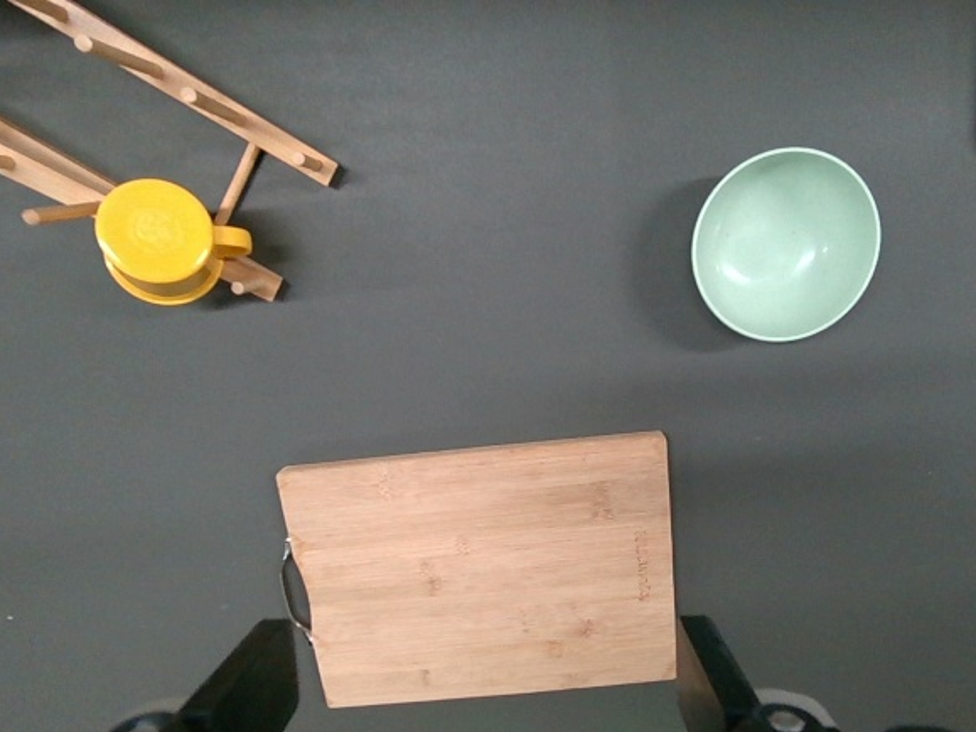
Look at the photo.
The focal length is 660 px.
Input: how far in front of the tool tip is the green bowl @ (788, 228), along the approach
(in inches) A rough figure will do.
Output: 14 inches
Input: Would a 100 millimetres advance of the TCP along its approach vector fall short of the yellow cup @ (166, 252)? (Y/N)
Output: Y
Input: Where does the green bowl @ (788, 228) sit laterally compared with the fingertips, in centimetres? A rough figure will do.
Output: Right: 21 centimetres
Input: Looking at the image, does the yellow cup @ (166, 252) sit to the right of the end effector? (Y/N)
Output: N
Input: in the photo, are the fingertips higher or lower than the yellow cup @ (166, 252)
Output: Lower
